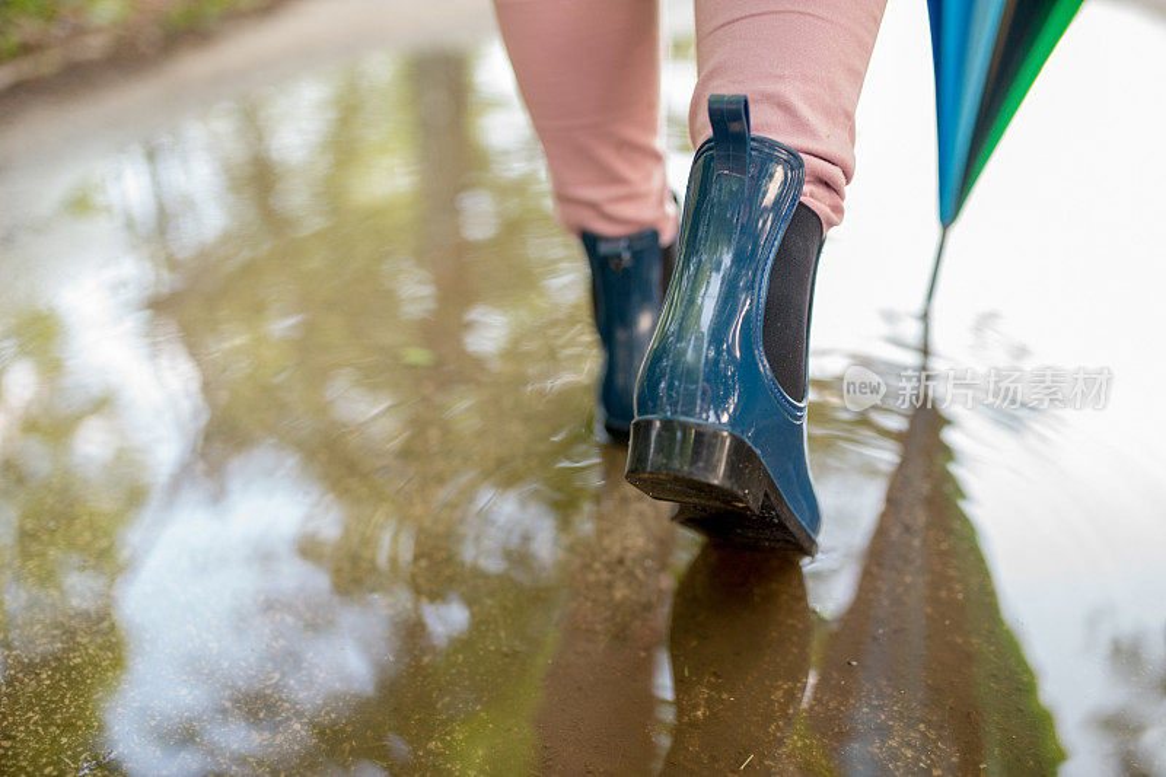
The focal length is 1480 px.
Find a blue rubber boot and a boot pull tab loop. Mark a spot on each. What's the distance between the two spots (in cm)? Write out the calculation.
Blue rubber boot: pixel (723, 353), depth ~ 62.9 cm
Boot pull tab loop: pixel (730, 133), depth ~ 61.3 cm
Gap in the image plane ~ 9.1 cm
Depth gap = 62.9 - 61.3 = 1.6 cm
Total distance = sqrt(gap in the image plane**2 + depth gap**2) = sqrt(9.1**2 + 1.6**2) = 9.2 cm
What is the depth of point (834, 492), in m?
0.826
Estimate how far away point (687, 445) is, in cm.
62.4
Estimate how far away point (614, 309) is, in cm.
86.4
